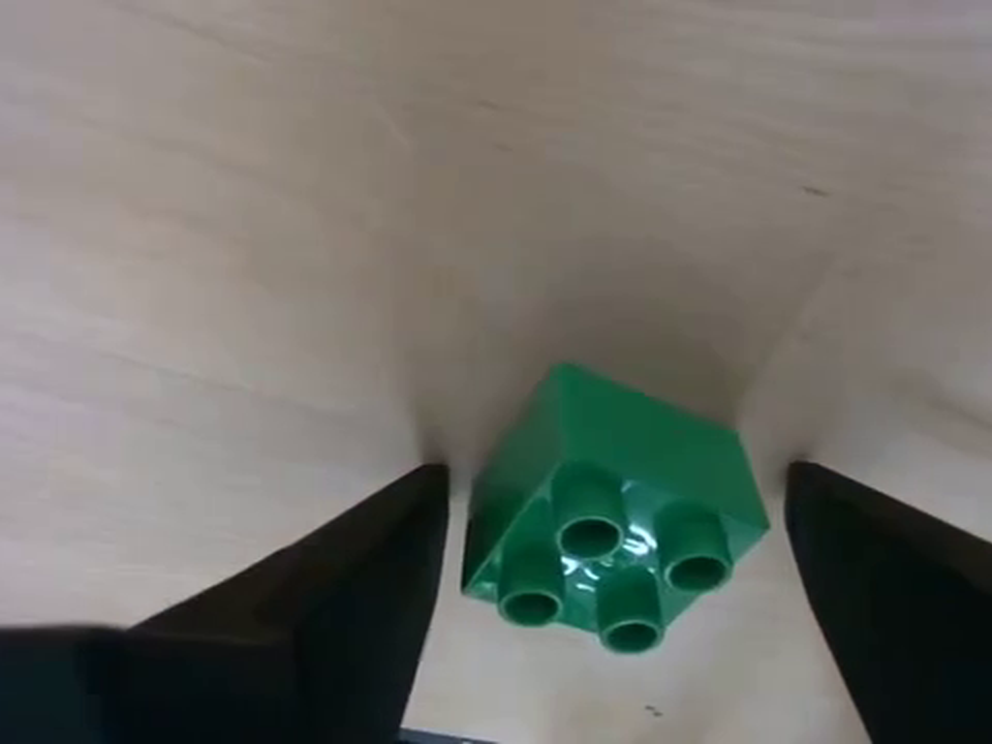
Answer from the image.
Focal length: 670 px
Measured from the fingertips, the green block is 2.5 cm away.
